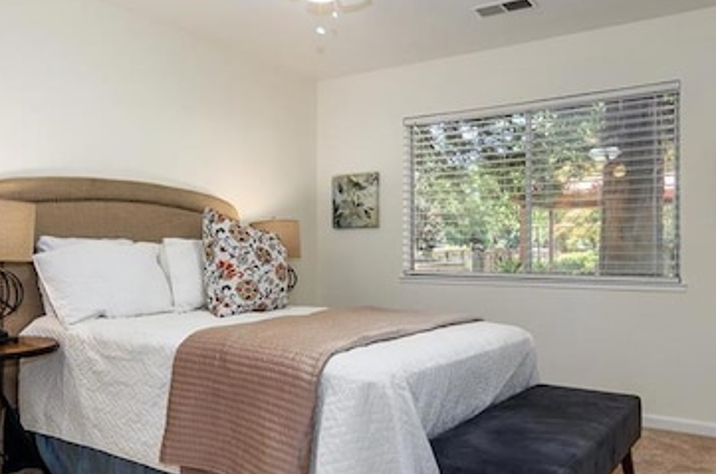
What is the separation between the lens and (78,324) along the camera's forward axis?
9.06 feet

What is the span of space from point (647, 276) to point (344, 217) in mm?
2181

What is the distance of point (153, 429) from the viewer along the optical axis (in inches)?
91.1

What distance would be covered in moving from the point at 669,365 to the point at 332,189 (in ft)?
8.67

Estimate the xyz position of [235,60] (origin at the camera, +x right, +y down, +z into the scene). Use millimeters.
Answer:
(-847, -1208, 4379)

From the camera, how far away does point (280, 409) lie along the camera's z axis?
1.93m

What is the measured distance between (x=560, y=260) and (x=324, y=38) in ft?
6.83

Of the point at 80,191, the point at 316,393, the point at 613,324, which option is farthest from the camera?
the point at 613,324

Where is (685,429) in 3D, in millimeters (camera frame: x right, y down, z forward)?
(1856, 1095, 3678)

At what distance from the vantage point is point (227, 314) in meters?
3.05

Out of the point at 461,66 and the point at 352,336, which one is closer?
the point at 352,336

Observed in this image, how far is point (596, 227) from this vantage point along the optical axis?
4013mm

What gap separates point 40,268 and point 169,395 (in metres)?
1.05

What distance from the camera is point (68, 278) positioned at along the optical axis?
2840mm

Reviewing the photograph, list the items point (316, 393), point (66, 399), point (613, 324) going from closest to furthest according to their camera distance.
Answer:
point (316, 393), point (66, 399), point (613, 324)

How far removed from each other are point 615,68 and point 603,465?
265 centimetres

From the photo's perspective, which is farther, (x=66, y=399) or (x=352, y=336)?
(x=66, y=399)

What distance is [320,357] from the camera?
1.94 metres

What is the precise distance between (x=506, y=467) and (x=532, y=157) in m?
2.80

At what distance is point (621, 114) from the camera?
393 cm

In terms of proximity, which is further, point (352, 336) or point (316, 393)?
point (352, 336)

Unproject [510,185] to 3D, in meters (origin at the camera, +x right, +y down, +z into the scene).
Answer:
(1.02, -0.34, 4.33)

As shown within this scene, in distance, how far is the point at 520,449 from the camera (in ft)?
6.14
